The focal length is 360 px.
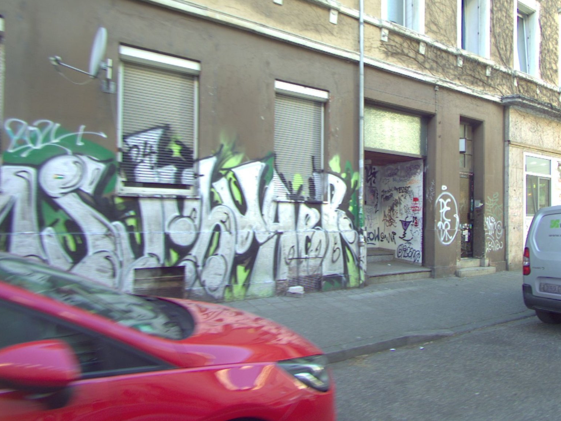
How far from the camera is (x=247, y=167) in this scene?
615cm

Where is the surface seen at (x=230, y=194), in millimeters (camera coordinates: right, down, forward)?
(-813, -254, 5987)

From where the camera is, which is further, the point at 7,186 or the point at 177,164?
the point at 177,164

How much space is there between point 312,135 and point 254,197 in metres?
1.75

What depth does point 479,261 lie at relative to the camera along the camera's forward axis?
9.27 meters

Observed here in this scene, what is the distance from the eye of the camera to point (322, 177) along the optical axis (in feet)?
22.9

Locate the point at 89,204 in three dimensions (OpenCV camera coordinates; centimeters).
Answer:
(-260, -8, 509)

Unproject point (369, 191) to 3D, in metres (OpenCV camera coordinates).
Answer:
(2.44, -0.49, 9.82)

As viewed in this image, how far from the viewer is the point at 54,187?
490 cm

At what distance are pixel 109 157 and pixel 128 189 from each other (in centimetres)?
54

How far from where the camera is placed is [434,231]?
27.2 feet

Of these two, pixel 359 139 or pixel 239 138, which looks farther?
pixel 359 139

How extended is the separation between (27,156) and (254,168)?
3.11 meters

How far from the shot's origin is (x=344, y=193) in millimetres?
7001

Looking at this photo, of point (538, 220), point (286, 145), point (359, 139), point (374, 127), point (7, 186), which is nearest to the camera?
point (7, 186)

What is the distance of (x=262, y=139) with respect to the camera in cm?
629

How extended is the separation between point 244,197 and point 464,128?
700 cm

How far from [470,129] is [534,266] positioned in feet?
17.9

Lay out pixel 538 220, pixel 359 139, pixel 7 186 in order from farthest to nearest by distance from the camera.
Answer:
pixel 359 139
pixel 538 220
pixel 7 186

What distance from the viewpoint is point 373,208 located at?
997 cm

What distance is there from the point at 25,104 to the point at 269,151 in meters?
3.45

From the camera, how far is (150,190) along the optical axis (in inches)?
222

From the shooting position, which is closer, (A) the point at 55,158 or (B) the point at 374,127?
(A) the point at 55,158
